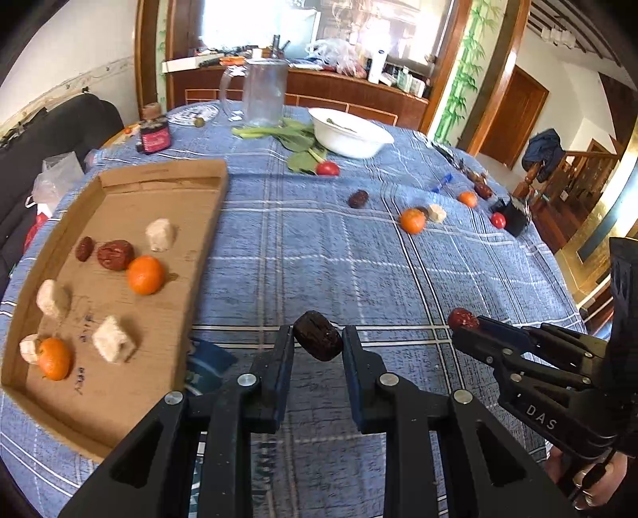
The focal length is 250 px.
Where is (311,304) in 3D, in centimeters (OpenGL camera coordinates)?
(-0.6, -3.0, -19.9)

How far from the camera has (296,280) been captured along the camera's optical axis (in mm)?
212

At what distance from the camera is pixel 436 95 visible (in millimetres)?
703

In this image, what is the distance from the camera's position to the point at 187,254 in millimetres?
206

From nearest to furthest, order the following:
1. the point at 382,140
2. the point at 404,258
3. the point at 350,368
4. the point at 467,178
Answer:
the point at 350,368 → the point at 404,258 → the point at 382,140 → the point at 467,178

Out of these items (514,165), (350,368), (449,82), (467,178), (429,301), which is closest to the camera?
(350,368)

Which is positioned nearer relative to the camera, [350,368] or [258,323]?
[350,368]

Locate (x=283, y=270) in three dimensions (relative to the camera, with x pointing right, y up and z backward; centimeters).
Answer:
(-3.1, -0.2, -21.6)

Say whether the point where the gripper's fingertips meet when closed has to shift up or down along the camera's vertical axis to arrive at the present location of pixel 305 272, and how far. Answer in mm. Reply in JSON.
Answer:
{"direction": "up", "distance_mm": 31}

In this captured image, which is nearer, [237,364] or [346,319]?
[237,364]

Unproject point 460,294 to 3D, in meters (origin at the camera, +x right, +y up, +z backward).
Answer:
(0.157, -0.029, -0.236)

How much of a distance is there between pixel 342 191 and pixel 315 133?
0.460 feet

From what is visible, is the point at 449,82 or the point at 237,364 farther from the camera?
the point at 449,82

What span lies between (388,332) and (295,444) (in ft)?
0.381

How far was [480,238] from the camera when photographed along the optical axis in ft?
1.030

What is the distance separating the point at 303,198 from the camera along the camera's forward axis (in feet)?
0.939

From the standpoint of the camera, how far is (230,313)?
0.182 meters

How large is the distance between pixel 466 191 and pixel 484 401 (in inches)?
15.18

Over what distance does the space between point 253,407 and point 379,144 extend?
15.21 inches

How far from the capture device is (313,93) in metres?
0.761

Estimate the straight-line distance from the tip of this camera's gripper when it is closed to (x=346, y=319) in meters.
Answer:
0.071

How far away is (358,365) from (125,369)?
170 mm

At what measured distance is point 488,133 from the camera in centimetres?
314.0

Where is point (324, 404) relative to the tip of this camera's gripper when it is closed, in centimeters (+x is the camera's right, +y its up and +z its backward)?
(0.5, -5.9, -2.0)

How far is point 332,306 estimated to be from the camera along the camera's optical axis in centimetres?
20.1

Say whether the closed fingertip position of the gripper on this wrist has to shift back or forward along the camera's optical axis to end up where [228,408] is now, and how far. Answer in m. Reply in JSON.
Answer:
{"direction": "back", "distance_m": 0.071}

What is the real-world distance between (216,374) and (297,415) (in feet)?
0.207
